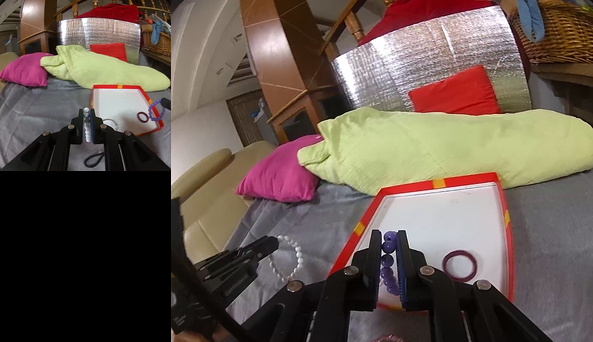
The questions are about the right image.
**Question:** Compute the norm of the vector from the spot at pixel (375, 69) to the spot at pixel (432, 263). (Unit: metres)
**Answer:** 0.960 metres

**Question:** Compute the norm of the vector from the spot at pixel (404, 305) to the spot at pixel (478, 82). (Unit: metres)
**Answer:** 0.878 metres

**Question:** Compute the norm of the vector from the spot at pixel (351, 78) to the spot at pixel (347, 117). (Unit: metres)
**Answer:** 0.540 metres

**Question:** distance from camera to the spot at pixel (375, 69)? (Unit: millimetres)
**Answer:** 890 millimetres

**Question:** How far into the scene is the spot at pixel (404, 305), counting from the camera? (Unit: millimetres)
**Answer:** 64 millimetres

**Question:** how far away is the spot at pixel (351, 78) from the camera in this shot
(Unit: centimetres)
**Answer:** 96.2 centimetres

